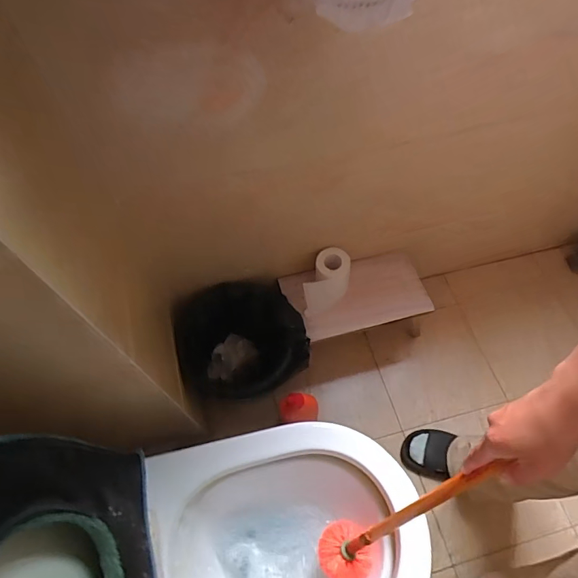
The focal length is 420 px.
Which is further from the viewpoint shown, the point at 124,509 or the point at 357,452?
the point at 357,452

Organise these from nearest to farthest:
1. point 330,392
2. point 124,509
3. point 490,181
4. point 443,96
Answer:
point 124,509
point 443,96
point 490,181
point 330,392

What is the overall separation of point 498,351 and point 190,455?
0.976 meters

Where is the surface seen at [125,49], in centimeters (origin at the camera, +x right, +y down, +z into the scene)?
(-20.8, -30.4, 53.1)

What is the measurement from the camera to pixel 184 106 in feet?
2.073

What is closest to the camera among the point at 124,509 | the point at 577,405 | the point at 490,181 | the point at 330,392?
the point at 577,405

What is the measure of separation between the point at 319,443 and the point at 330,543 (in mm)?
161

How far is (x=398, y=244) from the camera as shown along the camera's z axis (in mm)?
1093

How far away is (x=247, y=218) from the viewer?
88.1 centimetres

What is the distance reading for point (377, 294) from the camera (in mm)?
1047

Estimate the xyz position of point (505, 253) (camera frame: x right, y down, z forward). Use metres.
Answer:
(0.694, -0.114, 1.335)

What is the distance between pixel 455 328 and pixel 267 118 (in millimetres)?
893

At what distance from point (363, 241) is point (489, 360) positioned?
1.821 ft

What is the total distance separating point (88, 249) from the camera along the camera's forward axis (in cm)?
75.2

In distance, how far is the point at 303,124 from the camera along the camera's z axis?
2.207ft

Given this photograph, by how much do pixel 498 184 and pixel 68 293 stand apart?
953mm

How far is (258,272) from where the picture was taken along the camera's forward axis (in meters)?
1.036

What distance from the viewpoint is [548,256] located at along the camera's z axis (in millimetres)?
1361

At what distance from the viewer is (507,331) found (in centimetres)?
129.3

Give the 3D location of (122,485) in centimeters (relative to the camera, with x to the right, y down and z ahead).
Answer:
(-22.7, 26.7, 56.6)

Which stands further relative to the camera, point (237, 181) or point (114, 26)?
point (237, 181)

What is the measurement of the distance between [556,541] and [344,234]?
2.831 feet

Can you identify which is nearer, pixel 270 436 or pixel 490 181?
pixel 270 436
